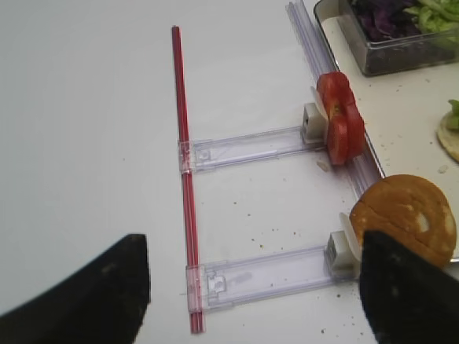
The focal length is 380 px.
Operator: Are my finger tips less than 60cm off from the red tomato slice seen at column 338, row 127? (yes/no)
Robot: Yes.
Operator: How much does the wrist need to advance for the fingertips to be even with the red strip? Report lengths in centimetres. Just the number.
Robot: 23.4
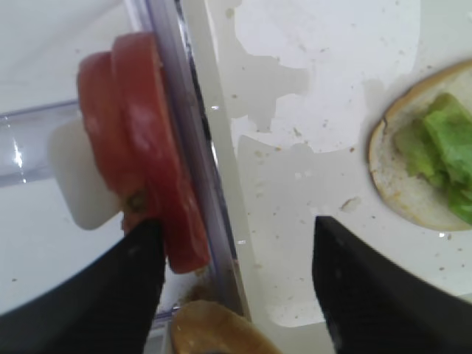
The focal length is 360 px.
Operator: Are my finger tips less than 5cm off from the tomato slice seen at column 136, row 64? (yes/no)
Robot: No.
